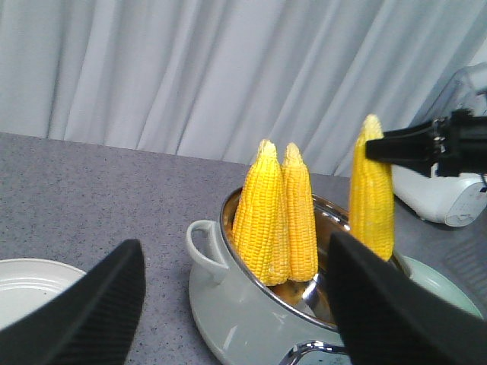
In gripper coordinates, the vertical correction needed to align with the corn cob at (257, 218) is 13.7 cm down.
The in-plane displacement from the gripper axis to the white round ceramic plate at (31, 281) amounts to 21.2 cm left and 18.9 cm down.
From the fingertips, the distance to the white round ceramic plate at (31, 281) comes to 36.6 cm.
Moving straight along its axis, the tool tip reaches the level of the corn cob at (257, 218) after 26.9 cm.
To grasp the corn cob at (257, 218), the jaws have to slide right.
